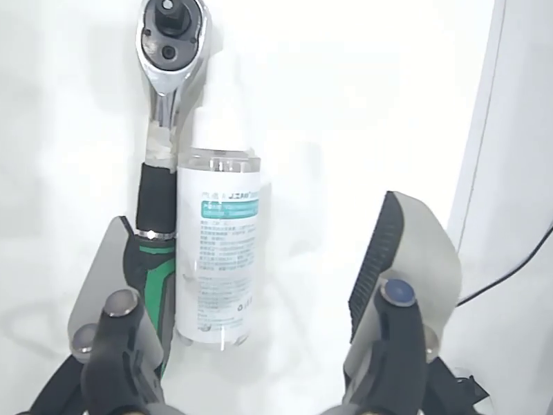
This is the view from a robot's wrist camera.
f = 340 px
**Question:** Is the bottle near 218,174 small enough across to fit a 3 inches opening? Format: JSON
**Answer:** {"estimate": true}

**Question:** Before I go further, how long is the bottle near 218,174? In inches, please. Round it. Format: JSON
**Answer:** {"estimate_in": 6}

